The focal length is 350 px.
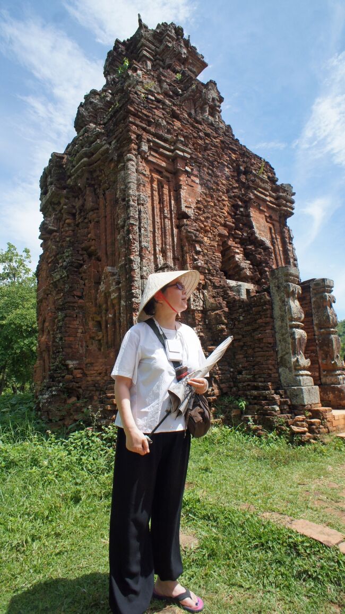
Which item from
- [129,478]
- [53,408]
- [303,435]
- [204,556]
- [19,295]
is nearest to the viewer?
[129,478]

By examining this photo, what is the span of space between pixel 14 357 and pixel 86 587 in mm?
15946

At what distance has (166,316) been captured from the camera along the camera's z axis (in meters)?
2.42

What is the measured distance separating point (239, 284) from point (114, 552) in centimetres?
627

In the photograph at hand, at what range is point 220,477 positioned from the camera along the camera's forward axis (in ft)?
13.6

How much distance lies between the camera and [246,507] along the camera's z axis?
10.7 feet

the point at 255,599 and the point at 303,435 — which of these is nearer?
the point at 255,599

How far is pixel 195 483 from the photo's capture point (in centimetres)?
398

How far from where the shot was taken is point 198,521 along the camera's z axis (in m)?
3.16

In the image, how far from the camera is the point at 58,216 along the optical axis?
345 inches

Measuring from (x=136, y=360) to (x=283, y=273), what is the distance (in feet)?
16.8

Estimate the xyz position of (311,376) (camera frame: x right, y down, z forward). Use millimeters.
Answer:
(2919, 1457, 7410)

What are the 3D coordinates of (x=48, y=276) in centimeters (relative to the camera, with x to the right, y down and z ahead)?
(-300, -73, 855)

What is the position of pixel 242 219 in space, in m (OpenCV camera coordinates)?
(1.81, -2.27, 9.16)

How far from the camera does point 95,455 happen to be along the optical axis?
186 inches

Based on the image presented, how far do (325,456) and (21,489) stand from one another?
4.02 meters

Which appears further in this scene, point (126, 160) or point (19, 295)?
point (19, 295)

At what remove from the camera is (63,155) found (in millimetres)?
9023

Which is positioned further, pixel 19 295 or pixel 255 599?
pixel 19 295

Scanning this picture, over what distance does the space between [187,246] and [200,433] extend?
548cm

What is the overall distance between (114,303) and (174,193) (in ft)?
9.50

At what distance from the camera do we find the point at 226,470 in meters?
4.39

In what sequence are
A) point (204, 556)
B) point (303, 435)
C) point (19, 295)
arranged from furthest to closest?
point (19, 295) > point (303, 435) > point (204, 556)
